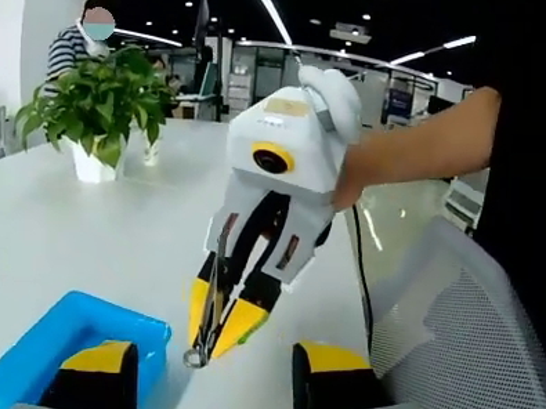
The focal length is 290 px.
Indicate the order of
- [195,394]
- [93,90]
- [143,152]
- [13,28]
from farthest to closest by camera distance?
[13,28] > [143,152] > [93,90] > [195,394]

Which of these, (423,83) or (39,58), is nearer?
(39,58)

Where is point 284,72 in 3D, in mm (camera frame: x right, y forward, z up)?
(338, 5887, 2838)

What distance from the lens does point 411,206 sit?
3.295 meters

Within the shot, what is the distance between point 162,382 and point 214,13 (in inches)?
230.27

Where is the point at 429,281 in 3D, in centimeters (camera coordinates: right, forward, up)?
(20.1, 32.2, -9.1)

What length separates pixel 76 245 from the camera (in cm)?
39.2

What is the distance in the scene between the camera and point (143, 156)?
35.15 inches

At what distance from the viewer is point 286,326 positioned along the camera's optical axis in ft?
1.088

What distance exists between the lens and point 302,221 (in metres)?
0.203

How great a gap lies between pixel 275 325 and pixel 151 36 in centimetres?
615.0

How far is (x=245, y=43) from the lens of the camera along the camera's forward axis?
569.0 cm

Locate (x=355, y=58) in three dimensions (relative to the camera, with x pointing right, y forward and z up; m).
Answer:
(1.921, 5.600, 3.099)

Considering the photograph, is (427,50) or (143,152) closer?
(143,152)

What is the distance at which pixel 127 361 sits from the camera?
0.259ft

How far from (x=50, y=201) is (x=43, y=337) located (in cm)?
44.6

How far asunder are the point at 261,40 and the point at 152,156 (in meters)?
5.897

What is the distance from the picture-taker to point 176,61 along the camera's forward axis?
537.7 cm

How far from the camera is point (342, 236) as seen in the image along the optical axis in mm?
572

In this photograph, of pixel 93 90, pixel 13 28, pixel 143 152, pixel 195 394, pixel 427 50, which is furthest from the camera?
pixel 427 50

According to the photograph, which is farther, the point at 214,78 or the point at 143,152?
the point at 214,78

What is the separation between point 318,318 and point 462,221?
6.913ft

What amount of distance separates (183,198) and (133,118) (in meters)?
0.223
